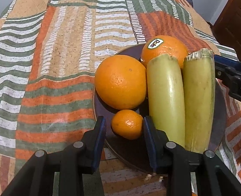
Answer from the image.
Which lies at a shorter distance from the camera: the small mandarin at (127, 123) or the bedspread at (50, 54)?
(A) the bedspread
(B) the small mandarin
B
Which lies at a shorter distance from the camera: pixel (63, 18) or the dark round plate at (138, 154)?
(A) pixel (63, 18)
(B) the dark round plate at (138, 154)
B
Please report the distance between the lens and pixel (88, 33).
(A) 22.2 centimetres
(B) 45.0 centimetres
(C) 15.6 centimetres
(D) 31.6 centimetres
A
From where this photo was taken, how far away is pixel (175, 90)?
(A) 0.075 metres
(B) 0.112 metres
B
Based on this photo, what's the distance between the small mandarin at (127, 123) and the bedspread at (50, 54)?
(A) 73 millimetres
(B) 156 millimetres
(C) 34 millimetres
B
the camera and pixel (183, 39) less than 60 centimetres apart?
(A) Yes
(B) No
A
